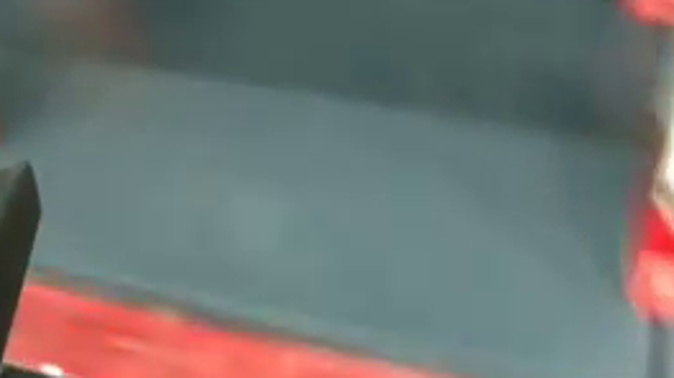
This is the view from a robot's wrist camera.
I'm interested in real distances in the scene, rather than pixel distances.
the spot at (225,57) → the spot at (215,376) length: 0.19 m
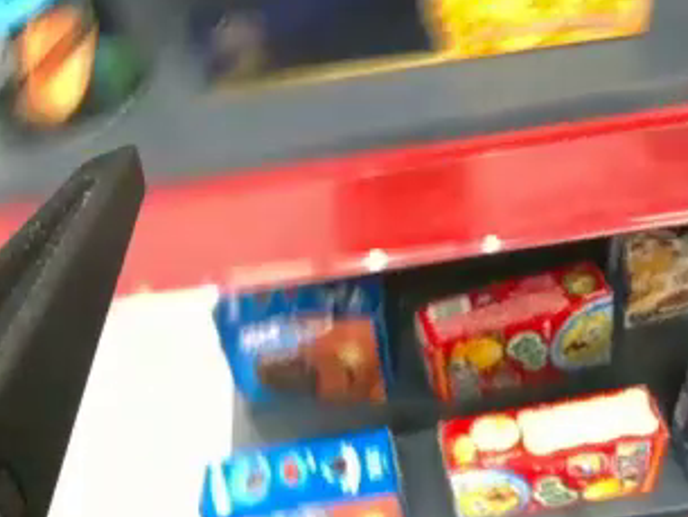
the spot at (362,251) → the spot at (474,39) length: 0.08 m
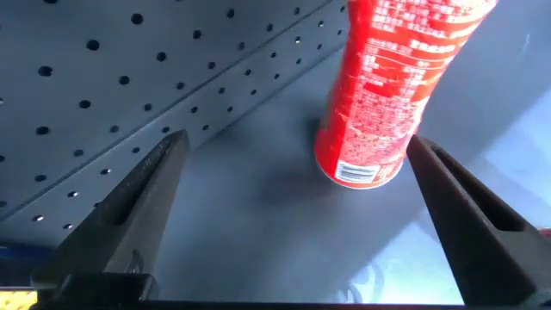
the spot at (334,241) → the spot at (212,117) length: 0.13 m
